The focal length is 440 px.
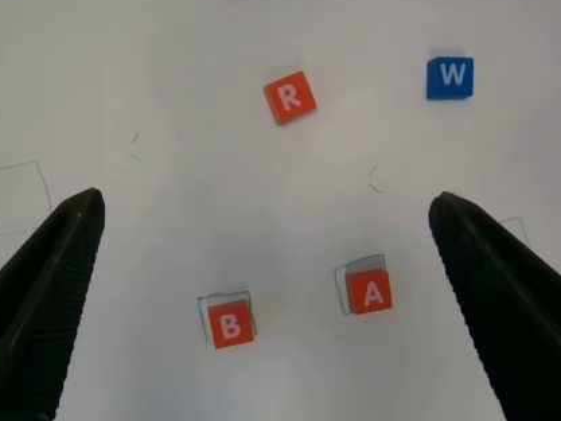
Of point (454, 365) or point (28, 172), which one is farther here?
point (454, 365)

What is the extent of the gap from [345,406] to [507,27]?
33.2 cm

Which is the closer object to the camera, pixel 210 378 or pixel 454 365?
pixel 210 378

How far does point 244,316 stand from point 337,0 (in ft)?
0.824

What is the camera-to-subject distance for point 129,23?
0.311m

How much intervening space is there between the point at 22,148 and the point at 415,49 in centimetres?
31.0

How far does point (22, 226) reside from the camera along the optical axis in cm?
29.9

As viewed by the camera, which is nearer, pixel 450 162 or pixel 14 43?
pixel 14 43

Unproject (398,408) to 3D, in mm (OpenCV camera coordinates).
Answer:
(96, 162, 363)

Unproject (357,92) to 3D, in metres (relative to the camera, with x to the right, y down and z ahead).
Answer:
(0.058, -0.092, 0.349)

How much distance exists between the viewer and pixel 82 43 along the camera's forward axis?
1.000 feet

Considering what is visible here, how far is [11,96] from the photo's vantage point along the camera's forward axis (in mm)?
295

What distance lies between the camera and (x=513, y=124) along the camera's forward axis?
0.377 meters

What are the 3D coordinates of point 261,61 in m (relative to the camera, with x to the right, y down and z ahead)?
(-0.015, -0.113, 0.332)

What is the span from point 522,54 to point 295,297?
0.270 m

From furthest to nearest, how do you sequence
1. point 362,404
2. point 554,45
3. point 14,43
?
point 554,45 → point 362,404 → point 14,43

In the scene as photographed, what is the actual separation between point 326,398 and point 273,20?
0.298 metres

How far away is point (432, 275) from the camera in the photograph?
0.366 metres

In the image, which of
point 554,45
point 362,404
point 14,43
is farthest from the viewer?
point 554,45

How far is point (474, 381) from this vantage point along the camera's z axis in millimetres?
377

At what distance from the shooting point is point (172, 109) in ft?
1.048

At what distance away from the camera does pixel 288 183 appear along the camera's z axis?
0.339 m

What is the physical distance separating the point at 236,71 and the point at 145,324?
8.02 inches
